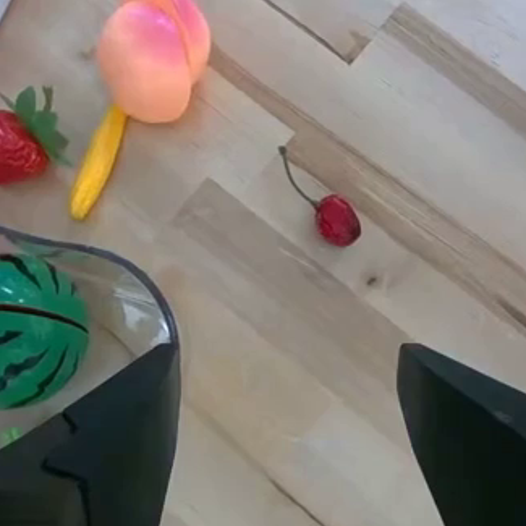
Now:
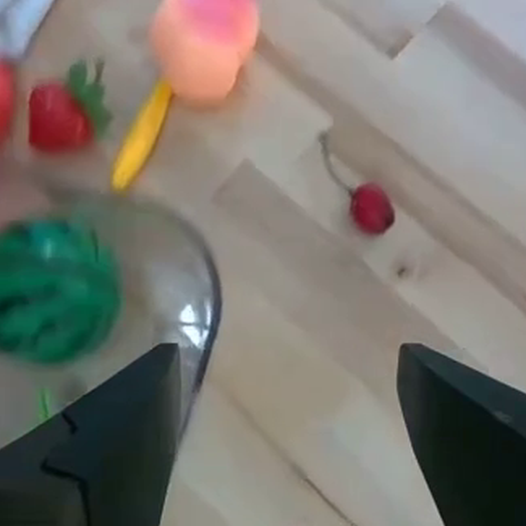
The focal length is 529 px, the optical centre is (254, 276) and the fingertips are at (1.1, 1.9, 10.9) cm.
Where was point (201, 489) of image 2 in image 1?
[180, 510]
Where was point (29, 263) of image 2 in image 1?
out of view
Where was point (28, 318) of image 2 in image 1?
out of view
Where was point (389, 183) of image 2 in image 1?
[353, 193]
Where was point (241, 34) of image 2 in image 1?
[192, 54]
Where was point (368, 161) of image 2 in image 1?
[331, 171]
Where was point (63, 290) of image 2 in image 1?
[27, 332]
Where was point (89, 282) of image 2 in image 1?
[53, 321]
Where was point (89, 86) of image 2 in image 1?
[40, 113]
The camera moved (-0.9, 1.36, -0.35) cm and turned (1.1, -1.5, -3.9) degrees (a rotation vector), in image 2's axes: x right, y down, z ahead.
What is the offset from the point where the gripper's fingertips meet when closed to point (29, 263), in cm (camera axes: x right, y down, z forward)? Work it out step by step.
In image 1: out of view, so can't triangulate
Estimated depth ≈ 19.9 cm
Right of the camera = (x − centre x) × depth ÷ focal length = (29 − 254) × 19.9 ÷ 529 = -8.5 cm
Down from the camera = (y − centre y) × depth ÷ focal length = (263 − 276) × 19.9 ÷ 529 = -0.5 cm
Offset = (right, down, depth) − fingertips = (-8.5, -0.5, 19.9) − (1.1, 1.9, 10.9) = (-9.6, -2.4, 9.0) cm
Between the fingers? no
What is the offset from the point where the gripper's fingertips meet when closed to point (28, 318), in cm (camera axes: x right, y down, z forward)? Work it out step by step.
In image 1: out of view, so can't triangulate
Estimated depth ≈ 19.7 cm
Right of the camera = (x − centre x) × depth ÷ focal length = (28 − 254) × 19.7 ÷ 529 = -8.4 cm
Down from the camera = (y − centre y) × depth ÷ focal length = (318 − 276) × 19.7 ÷ 529 = 1.6 cm
Offset = (right, down, depth) − fingertips = (-8.4, 1.6, 19.7) − (1.1, 1.9, 10.9) = (-9.5, -0.3, 8.8) cm
Between the fingers? no
